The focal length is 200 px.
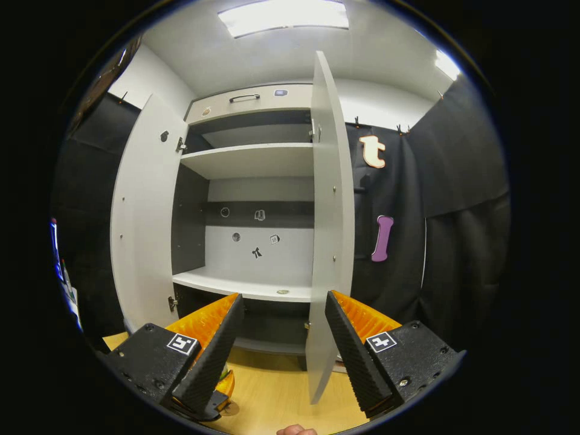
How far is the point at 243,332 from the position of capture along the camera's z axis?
1.755 ft

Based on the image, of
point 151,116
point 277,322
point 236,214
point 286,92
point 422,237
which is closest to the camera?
point 151,116

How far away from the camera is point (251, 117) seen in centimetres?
56.3

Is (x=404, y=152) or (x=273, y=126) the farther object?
(x=404, y=152)

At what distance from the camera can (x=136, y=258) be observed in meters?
0.39

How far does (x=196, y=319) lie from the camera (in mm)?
95

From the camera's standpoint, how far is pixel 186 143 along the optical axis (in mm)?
593

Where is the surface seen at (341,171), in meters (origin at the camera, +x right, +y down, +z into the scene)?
(0.060, -0.060, 0.210)

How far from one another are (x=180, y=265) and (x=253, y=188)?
1.562ft

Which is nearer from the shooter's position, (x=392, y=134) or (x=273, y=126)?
(x=273, y=126)

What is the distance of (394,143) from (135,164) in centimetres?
142.2

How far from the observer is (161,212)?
19.89 inches

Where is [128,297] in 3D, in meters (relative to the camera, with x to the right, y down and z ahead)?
(-0.432, 0.243, 0.325)

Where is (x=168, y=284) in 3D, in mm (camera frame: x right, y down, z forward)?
(-417, 262, 519)

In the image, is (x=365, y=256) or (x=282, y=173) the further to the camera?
(x=365, y=256)

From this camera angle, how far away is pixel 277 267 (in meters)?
0.75

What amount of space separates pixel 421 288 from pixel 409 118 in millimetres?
1514

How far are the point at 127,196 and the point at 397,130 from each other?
162.1 cm

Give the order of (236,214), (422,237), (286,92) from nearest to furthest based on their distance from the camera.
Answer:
1. (286,92)
2. (236,214)
3. (422,237)

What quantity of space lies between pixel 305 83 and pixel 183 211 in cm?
70.1

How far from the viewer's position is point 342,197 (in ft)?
0.67

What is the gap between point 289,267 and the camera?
2.440ft

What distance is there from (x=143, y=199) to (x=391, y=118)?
5.522 feet
